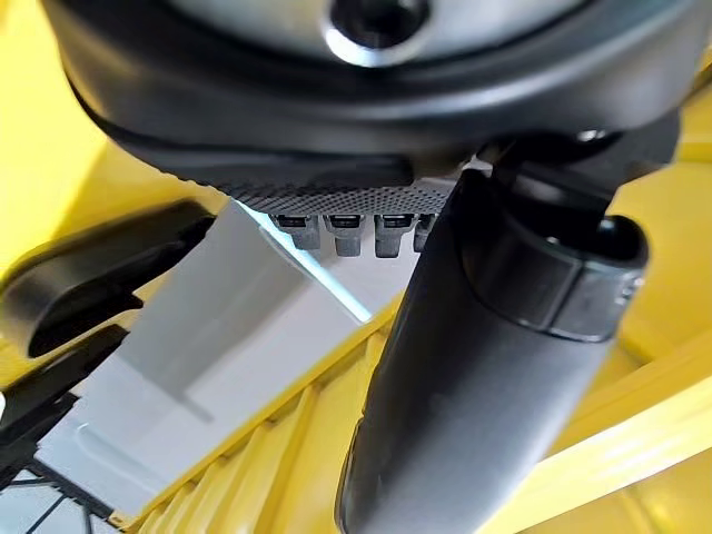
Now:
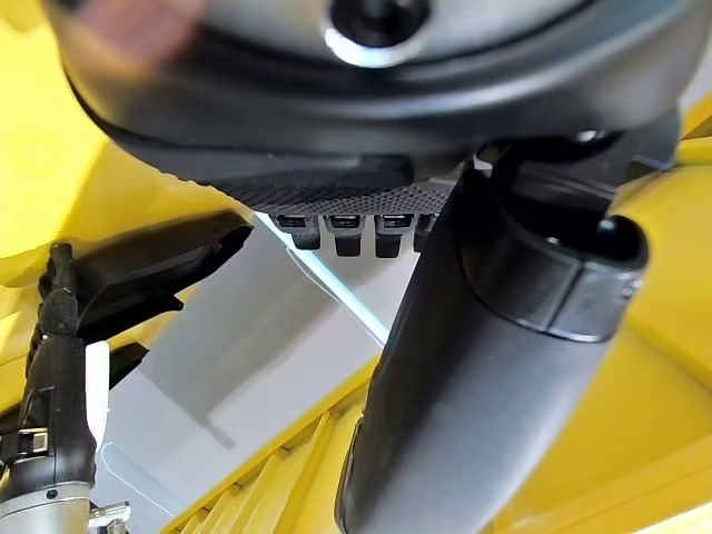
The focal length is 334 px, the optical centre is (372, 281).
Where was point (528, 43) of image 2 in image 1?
on the gripper
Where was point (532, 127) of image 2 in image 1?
on the gripper
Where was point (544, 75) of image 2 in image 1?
on the gripper
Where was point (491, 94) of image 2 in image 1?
on the gripper
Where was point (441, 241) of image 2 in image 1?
on the gripper
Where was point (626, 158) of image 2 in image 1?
on the gripper
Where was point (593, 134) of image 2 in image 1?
on the gripper
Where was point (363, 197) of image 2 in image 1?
on the gripper
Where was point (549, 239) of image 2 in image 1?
on the gripper
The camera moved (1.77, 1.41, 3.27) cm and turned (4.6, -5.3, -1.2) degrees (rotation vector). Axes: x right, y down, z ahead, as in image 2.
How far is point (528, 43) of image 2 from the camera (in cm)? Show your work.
In image 1: it moves with the camera, so can't triangulate
Depth by eye ≈ 4.2 cm
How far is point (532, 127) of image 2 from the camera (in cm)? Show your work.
In image 1: it moves with the camera, so can't triangulate
Depth by eye ≈ 4.8 cm
